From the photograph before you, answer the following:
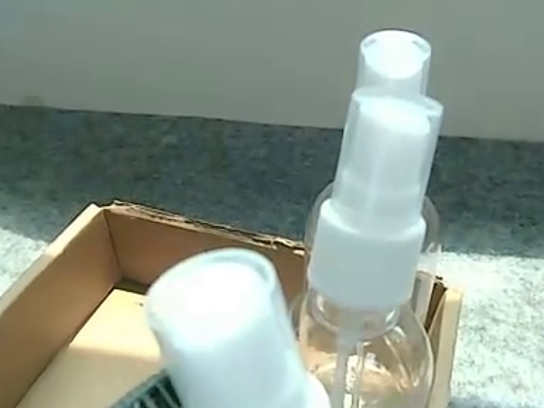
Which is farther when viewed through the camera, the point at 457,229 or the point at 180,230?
the point at 457,229

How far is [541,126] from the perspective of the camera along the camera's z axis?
387 millimetres

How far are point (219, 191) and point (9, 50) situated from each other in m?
0.17

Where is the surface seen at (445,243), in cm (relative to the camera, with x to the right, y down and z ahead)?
(8.7, 2.0, 31.4)

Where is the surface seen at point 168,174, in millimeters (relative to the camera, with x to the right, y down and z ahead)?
(-58, -17, 360)

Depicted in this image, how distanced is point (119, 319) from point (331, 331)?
15.3cm

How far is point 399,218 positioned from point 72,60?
0.32 m

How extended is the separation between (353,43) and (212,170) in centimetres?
10.9

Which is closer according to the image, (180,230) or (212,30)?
(180,230)

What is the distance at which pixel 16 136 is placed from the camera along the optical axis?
38.9cm

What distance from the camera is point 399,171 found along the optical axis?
0.390 feet

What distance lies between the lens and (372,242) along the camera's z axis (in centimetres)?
12.4

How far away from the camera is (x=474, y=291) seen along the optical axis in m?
0.29

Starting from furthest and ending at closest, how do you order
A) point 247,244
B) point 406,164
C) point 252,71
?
point 252,71 > point 247,244 > point 406,164

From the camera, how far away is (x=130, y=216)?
269 mm

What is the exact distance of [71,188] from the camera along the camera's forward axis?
34.8 centimetres

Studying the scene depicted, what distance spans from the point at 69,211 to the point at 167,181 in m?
0.05

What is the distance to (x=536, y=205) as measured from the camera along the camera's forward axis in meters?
0.34

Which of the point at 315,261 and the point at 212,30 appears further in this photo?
the point at 212,30

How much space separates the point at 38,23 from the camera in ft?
1.27

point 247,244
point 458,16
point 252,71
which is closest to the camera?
point 247,244

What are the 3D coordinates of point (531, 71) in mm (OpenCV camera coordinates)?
(149, -76, 367)
